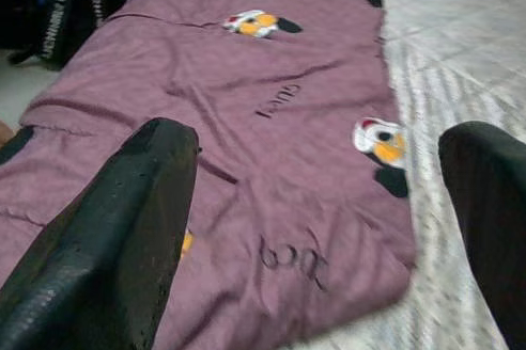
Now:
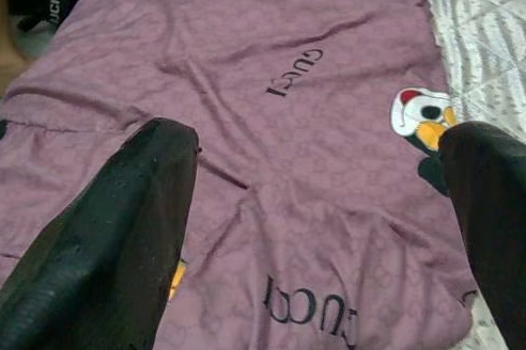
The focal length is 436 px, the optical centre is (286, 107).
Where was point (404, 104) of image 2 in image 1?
[364, 129]
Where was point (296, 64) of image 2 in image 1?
[279, 95]
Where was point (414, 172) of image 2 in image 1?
[371, 178]
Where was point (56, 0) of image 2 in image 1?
[51, 37]
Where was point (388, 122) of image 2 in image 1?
[351, 141]
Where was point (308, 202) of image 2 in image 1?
[290, 190]
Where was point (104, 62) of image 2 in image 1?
[119, 83]
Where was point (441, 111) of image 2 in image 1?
[392, 136]
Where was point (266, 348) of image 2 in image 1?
[260, 283]
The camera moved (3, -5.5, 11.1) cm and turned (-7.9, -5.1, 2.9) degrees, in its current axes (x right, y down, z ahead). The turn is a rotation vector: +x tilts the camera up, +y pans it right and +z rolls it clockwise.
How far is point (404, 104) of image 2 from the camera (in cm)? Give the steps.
Match in image 1: (364, 129)
Lens distortion: small
With the camera's turn undone = (364, 129) rotated by (7.9, 5.1, -2.9) degrees = (405, 64)
Disparity in y = 64 - 104 = -40 px
Pixels from centre = 64 - 107 = -43 px
Depth = (focal length * move down - pixels from centre * move ahead) / disparity = (436 * (-5.5) - (-43) * 11.1) / (-40) = (-2398 - (-477.3)) / (-40) = -1920.7 / (-40) = 48.0 cm
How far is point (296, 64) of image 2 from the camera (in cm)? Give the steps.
Match in image 1: (279, 95)
Lens distortion: small
With the camera's turn undone = (279, 95) rotated by (7.9, 5.1, -2.9) degrees = (316, 33)
Disparity in y = 33 - 64 = -31 px
Pixels from centre = 33 - 107 = -74 px
Depth = (focal length * move down - pixels from centre * move ahead) / disparity = (436 * (-5.5) - (-74) * 11.1) / (-31) = (-2398 - (-821.4)) / (-31) = -1576.6 / (-31) = 50.9 cm
